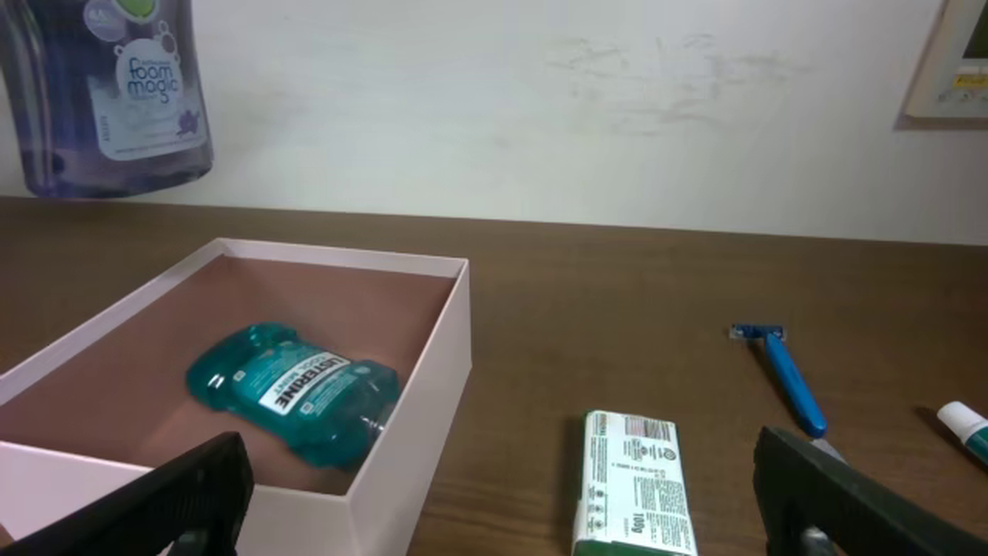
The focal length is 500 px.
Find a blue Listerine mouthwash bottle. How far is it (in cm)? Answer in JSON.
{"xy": [317, 396], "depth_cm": 30.2}
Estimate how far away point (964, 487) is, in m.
0.289
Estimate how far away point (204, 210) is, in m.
0.668
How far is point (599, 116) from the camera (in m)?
0.569
